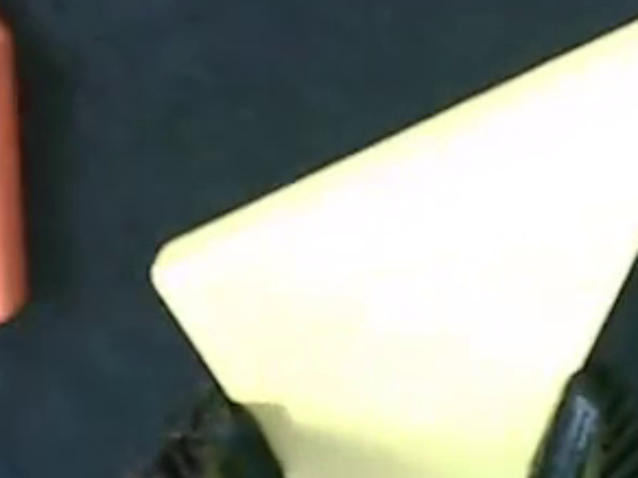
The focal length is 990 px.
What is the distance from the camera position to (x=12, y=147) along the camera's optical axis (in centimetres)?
12.6

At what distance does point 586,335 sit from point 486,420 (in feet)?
0.06

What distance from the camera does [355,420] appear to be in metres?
0.13

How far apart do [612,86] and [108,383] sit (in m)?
0.07

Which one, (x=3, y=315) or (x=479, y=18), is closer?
(x=479, y=18)

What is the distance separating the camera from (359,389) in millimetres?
125

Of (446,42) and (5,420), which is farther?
(5,420)

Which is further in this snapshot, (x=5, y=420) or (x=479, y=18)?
(x=5, y=420)

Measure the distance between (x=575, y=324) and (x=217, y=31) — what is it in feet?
0.18

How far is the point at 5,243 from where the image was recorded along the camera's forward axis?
129 mm

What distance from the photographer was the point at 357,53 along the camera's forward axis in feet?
0.38

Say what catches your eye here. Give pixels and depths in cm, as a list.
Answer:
- yellow triangle (451, 267): 11.8 cm

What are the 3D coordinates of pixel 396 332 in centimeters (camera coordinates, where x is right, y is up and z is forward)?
(0.9, -1.2, 12.2)

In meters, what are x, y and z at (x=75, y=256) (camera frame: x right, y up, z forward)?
(-0.030, -0.002, 0.129)

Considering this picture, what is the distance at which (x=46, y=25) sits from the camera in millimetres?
118

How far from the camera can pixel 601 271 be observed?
11.7 cm

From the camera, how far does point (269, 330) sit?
0.12 m

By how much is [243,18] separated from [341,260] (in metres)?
0.03
